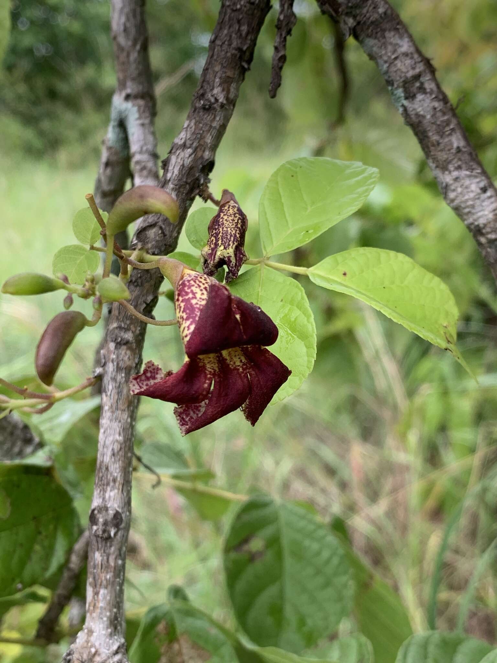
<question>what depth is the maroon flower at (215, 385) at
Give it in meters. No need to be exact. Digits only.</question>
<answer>0.18</answer>
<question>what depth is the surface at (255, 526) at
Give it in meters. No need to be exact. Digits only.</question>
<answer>0.34</answer>
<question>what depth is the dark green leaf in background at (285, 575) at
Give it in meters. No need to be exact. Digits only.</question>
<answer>0.33</answer>
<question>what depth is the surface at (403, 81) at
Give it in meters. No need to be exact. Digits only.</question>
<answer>0.23</answer>
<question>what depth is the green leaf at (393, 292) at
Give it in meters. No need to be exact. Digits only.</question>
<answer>0.22</answer>
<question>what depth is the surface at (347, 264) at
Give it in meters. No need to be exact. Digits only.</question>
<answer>0.22</answer>
